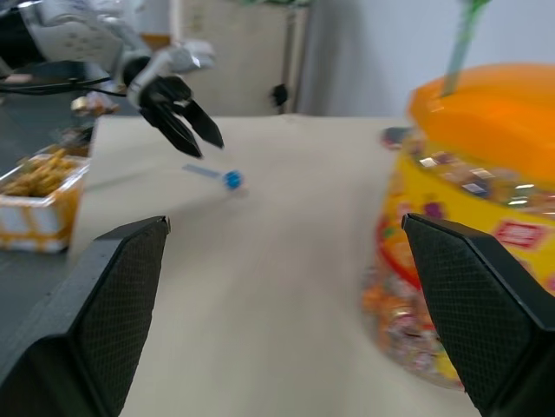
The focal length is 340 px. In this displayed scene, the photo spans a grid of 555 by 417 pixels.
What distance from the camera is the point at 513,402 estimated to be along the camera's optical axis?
0.200 ft

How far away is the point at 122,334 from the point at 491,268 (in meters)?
0.075

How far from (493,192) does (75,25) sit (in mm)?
388

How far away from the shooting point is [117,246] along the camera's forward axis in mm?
72

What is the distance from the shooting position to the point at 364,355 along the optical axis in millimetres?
267

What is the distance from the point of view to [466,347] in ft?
0.235

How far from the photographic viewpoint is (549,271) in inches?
7.13

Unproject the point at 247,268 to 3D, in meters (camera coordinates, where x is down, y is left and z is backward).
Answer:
(0.060, 0.025, -0.344)

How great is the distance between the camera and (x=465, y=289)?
0.072 m

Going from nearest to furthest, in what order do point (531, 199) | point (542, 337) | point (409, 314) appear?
point (542, 337) → point (531, 199) → point (409, 314)

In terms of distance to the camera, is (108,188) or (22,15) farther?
(108,188)

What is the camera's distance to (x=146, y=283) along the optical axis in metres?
0.083

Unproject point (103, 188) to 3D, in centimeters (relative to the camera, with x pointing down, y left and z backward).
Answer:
(-2.7, 22.7, -45.6)

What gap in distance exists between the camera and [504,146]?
0.561 feet

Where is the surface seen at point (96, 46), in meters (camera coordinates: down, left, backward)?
(-0.169, 0.184, -0.353)

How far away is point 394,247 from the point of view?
0.784 feet

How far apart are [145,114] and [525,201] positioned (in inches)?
13.88

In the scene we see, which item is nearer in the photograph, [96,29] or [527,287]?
[527,287]

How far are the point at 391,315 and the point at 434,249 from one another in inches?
7.56

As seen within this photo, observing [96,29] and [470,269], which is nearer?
[470,269]

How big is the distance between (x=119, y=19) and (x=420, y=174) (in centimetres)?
36.0

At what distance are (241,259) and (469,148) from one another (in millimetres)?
236

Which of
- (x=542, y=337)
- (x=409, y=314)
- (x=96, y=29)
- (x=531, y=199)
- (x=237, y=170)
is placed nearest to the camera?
(x=542, y=337)
